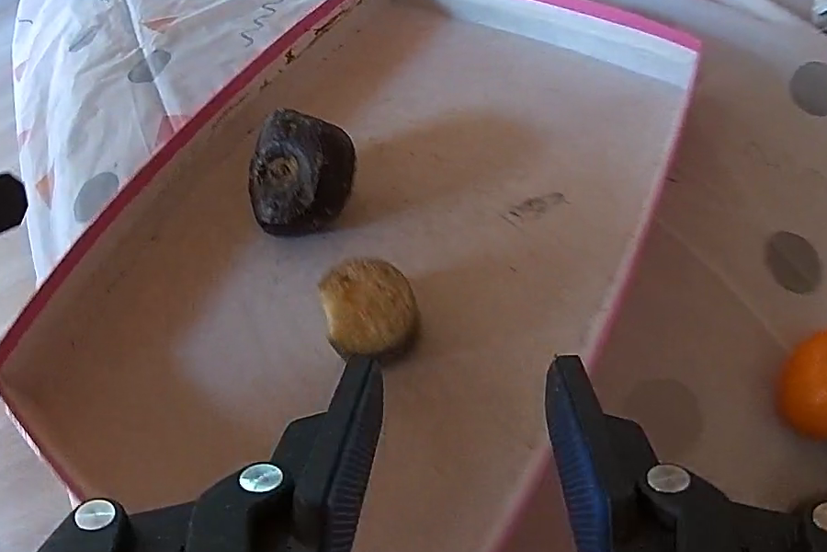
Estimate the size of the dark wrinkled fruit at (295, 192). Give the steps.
Physical size ≈ 4.7 cm
Endpoints: (283, 235), (317, 118)
Apparent size = √((317 − 283)² + (235 − 118)²) = 122 px
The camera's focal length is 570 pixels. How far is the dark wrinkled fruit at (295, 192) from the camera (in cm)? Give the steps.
Depth = focal length × physical size / apparent size = 570 × 4.7 / 122 = 22.0 cm
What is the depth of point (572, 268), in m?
0.210
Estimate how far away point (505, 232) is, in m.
0.221
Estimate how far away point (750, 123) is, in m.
0.257
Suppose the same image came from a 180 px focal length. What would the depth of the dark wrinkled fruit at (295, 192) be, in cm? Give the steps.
Depth = focal length × physical size / apparent size = 180 × 4.7 / 122 = 6.9 cm
